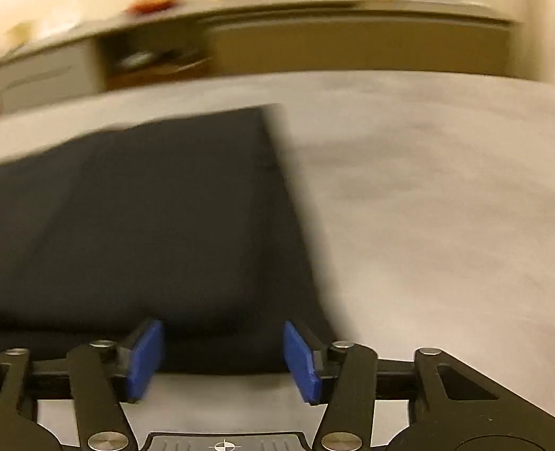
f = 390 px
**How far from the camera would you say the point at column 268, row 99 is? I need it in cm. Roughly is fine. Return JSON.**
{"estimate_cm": 44}

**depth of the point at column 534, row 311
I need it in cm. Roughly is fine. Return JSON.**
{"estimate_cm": 18}

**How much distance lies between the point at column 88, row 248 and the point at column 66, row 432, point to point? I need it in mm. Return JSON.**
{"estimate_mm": 88}

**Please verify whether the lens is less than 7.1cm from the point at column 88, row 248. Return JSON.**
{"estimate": false}

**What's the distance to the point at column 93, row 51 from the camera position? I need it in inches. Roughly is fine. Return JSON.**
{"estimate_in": 52}

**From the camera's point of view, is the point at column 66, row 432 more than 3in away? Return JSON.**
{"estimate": true}

